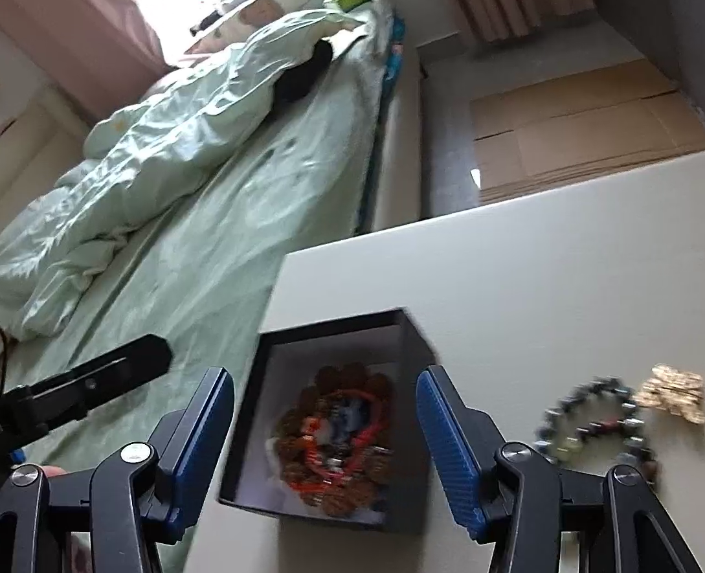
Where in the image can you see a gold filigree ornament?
[671, 391]

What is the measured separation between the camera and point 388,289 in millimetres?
302

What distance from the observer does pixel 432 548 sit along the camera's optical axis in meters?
0.174

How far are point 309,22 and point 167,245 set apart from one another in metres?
0.525

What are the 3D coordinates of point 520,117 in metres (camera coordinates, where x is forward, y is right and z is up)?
(1.037, 0.507, 0.494)

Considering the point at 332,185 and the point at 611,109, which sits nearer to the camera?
the point at 332,185

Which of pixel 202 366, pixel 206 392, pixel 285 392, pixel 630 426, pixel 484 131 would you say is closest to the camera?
pixel 206 392

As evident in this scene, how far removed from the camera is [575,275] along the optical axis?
22.4 centimetres

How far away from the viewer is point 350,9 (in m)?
1.035

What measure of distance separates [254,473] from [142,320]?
36.0 cm

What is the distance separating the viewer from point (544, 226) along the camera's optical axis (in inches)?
10.15

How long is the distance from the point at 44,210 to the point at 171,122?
568 millimetres

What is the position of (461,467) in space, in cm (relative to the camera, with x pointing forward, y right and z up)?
(8.0, 2.5, -4.0)

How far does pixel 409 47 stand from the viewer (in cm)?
128.3

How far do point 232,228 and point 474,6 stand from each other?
1.332 metres

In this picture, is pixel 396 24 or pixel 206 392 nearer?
pixel 206 392

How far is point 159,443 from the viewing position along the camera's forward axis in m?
0.079

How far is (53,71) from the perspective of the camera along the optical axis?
1.577 m
